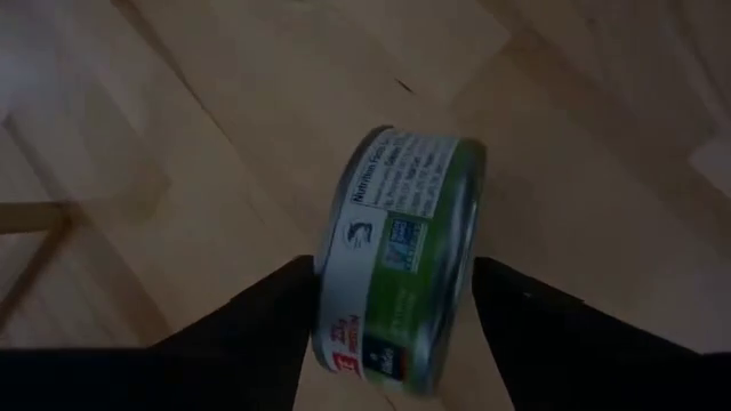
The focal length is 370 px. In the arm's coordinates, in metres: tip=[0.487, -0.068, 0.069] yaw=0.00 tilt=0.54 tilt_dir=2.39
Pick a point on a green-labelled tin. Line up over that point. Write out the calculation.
Green-labelled tin: pixel (392, 260)
Where the gripper would land: (402, 273)
Error right in the image ≈ 0.006 m (measured parallel to the ground, though from here the point appears left of the landing spot)
Error up in the image ≈ 0.007 m
Image right, in the arm's axes = (cos(yaw), sin(yaw)) = (cos(0.00), sin(0.00)) = (1.000, 0.000)
Image up, in the arm's axes = (-sin(yaw), cos(yaw)) = (0.000, 1.000)
Move = error right * image right + error up * image up = 0.006 * (1.000, 0.000) + 0.007 * (0.000, 1.000) = (0.006, 0.007) m
Goal = tip + move = (0.487, -0.068) + (0.006, 0.007) = (0.493, -0.061) m
Distance to move = sqrt(0.006^2 + 0.007^2) = 0.009 m
Lined up to begin with (within 0.02 m)? 0.009 < 0.02, so yes
